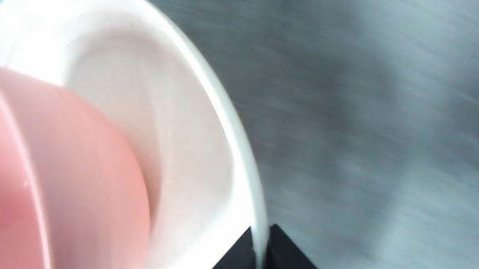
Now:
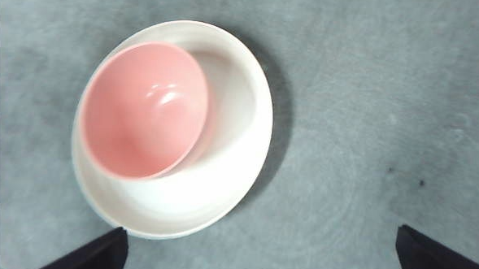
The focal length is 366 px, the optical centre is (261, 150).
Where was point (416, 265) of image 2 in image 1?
on the gripper
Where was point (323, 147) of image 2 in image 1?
hidden
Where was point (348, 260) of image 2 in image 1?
out of view
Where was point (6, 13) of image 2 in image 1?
out of view
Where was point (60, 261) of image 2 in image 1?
on the gripper
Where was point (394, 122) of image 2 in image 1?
[351, 169]
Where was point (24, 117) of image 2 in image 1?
out of view
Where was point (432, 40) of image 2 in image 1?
out of view
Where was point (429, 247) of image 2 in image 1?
on the gripper
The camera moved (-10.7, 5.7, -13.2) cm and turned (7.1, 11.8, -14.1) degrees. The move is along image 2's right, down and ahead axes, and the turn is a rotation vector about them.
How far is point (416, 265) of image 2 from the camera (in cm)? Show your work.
Same point in image 1: it moves with the camera, so can't triangulate
Estimated depth ≈ 10.8 cm
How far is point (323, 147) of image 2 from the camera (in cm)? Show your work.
Same point in image 1: hidden, so can't triangulate
Estimated depth ≈ 31.0 cm
